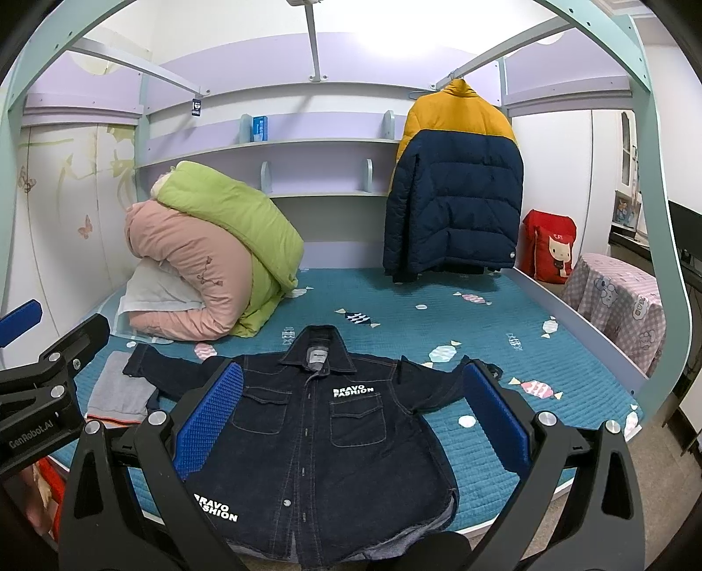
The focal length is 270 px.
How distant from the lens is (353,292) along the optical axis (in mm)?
1103

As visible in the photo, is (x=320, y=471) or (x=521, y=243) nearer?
(x=320, y=471)

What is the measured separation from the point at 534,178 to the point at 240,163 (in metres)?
1.65

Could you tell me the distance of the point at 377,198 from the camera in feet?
3.96

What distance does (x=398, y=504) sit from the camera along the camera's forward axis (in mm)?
327

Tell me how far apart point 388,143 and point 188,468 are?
1191mm

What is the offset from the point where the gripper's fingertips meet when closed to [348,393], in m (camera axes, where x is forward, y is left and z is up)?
(0.460, 0.007, -0.213)

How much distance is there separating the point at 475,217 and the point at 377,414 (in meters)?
0.79

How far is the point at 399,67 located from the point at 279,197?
32.91 inches

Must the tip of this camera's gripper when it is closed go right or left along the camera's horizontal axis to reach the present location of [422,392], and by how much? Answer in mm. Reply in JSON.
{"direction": "right", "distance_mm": 168}

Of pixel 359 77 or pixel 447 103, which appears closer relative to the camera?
pixel 447 103

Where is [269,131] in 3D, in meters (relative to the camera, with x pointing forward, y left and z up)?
(1.025, 0.368, 0.703)

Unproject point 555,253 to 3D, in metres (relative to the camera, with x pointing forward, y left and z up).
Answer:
(1.301, -1.284, 0.209)

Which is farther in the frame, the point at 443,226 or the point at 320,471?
the point at 443,226

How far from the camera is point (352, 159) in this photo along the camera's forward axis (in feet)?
3.58

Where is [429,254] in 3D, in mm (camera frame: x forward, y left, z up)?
(978, -298, 121)

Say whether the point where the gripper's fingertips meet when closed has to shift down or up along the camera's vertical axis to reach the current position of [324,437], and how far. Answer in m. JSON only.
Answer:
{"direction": "down", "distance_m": 0.264}

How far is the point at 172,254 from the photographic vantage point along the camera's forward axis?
0.69 meters

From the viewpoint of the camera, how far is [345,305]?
1.01 metres

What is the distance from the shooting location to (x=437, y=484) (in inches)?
13.92

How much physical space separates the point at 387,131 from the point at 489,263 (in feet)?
2.32

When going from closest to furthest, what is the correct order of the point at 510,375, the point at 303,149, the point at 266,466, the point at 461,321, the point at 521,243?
1. the point at 266,466
2. the point at 510,375
3. the point at 461,321
4. the point at 303,149
5. the point at 521,243

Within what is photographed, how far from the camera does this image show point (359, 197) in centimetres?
120.3

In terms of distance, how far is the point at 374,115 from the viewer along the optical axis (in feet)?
3.38

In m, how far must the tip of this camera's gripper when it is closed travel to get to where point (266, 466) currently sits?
0.43

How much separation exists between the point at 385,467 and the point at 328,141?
1.13m

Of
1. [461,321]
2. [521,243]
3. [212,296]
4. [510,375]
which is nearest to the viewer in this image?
[510,375]
